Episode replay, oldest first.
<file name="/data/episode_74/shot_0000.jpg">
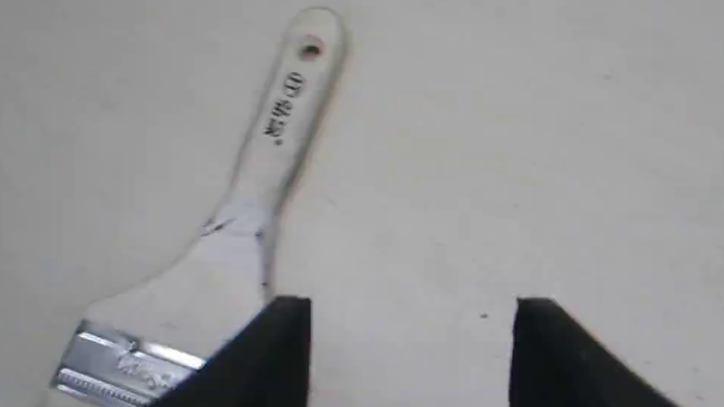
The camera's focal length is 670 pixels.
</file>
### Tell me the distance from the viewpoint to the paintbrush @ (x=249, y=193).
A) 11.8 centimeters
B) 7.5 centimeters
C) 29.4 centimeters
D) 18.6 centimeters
C)

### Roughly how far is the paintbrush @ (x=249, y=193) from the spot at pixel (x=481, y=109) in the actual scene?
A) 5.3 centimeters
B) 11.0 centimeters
B)

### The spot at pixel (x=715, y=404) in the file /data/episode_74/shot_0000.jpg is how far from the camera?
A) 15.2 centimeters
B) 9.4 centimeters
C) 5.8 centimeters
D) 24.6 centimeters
D)

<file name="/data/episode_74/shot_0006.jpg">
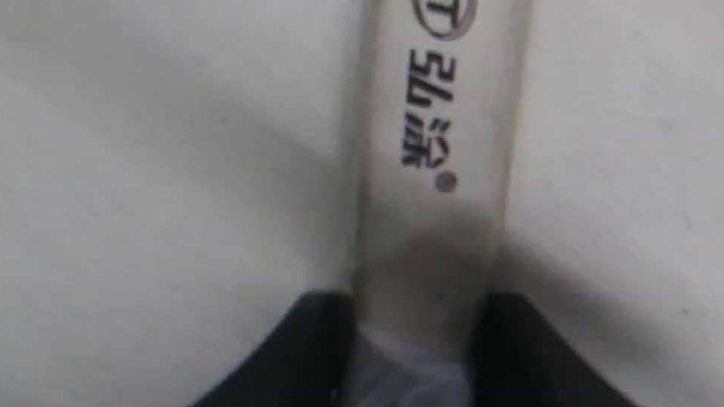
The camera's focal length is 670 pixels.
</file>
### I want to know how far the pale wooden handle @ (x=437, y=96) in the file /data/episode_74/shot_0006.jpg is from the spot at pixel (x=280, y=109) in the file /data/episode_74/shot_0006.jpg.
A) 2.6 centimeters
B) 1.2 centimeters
A)

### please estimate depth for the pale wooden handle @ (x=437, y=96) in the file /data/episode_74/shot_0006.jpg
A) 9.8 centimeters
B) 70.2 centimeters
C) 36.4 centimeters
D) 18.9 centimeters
A)

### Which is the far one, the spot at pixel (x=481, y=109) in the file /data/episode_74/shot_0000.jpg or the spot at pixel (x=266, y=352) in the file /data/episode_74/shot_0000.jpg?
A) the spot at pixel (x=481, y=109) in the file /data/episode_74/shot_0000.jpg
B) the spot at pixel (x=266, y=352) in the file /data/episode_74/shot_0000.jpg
A)

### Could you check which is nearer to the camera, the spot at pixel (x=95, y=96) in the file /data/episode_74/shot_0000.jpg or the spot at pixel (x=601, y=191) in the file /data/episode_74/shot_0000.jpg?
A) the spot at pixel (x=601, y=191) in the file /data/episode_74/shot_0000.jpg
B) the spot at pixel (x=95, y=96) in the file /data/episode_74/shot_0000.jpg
A)

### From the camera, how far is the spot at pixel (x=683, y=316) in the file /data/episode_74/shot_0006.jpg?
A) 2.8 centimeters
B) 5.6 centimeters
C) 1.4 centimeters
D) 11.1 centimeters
D)

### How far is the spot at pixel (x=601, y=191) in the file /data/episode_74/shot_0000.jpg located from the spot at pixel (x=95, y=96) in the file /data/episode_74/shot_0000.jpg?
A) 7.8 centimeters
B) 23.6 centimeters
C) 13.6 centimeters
B)

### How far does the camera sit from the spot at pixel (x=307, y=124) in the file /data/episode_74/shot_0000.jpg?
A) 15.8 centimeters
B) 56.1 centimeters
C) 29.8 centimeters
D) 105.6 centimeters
C)

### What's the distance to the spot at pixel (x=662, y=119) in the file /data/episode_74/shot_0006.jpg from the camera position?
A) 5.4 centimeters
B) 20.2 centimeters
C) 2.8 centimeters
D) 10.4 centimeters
D)

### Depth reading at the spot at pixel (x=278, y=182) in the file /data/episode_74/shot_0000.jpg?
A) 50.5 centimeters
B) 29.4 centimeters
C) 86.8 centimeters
B)

